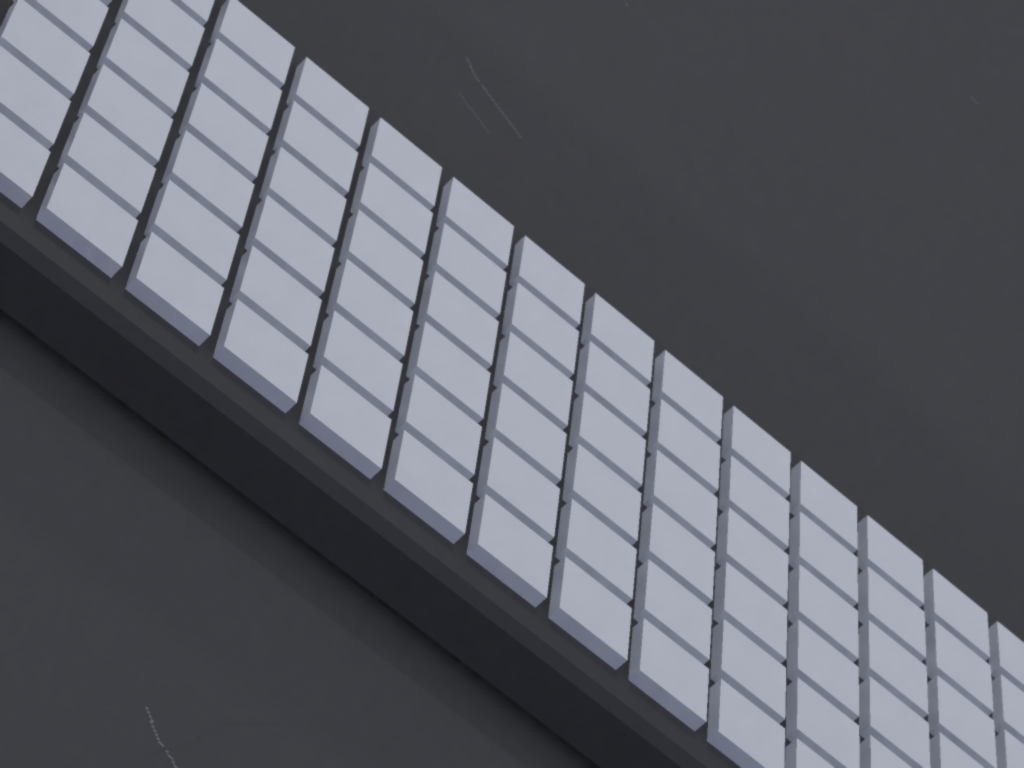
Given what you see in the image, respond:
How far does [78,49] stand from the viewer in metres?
0.637

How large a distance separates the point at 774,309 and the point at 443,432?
204 millimetres

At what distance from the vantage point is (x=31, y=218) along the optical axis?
23.40 inches

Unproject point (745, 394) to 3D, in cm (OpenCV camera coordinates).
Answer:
(5.1, 0.2, 78.6)

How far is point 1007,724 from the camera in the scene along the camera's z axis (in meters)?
0.726

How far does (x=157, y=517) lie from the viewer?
23.24 inches

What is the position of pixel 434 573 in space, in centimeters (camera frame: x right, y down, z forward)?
(-1.3, 3.2, 61.5)

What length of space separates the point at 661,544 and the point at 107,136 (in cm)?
13.1

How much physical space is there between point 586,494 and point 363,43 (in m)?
0.146

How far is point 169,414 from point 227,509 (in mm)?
19

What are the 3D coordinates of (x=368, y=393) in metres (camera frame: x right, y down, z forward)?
(-0.025, 0.002, 0.630)

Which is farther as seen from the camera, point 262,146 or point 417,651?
point 262,146

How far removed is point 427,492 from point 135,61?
98 mm

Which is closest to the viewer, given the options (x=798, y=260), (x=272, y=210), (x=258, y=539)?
(x=258, y=539)

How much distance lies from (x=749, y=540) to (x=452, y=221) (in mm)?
85

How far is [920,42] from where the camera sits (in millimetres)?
1030

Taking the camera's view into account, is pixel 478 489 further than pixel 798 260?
No

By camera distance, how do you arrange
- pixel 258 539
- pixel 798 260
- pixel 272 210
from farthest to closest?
pixel 798 260 → pixel 272 210 → pixel 258 539

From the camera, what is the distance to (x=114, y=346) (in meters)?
0.596

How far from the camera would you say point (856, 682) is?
2.263 feet

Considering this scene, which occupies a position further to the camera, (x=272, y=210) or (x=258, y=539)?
(x=272, y=210)

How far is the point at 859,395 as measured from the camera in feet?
2.723

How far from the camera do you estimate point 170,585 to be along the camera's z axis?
0.580 meters
